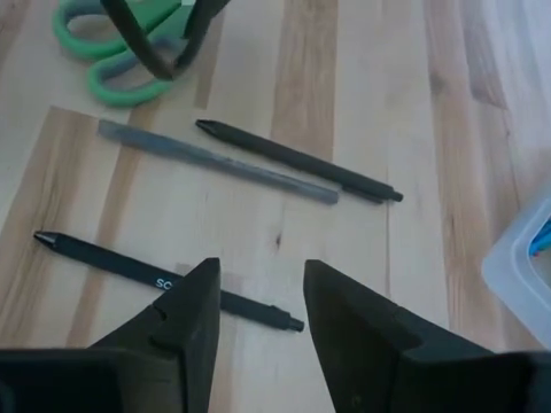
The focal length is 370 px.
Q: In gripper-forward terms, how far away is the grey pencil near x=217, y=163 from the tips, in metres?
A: 0.125 metres.
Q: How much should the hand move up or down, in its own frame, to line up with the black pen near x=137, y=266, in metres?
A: Down by 0.037 metres.
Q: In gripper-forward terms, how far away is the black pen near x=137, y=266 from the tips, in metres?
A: 0.068 metres.
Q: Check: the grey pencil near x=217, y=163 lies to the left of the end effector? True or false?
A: True.
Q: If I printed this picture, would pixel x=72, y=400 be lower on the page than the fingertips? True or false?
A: True.
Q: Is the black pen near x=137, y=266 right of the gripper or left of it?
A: Left.
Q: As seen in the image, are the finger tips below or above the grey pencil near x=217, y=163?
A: Below.
